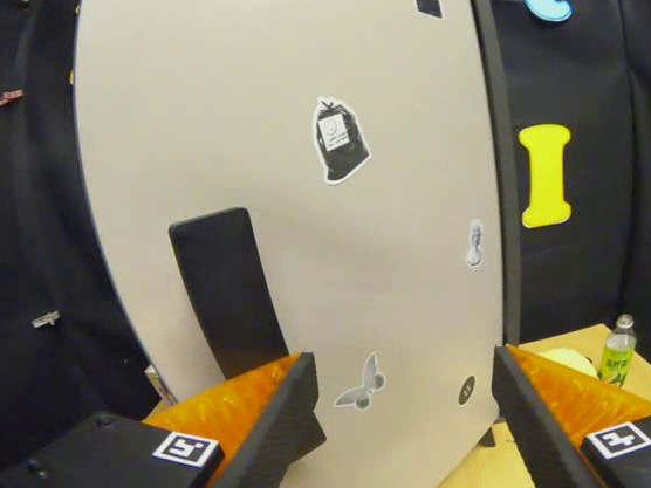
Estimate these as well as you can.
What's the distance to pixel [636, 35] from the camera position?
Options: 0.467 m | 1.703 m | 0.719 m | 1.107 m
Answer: 0.719 m
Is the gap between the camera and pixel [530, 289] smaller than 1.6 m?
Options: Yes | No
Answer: Yes
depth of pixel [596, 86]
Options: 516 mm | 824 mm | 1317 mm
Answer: 824 mm
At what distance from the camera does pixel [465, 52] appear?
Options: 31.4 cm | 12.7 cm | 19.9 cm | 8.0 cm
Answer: 31.4 cm
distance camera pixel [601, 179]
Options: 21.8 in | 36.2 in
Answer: 36.2 in
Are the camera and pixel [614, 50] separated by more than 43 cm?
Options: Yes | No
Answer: Yes
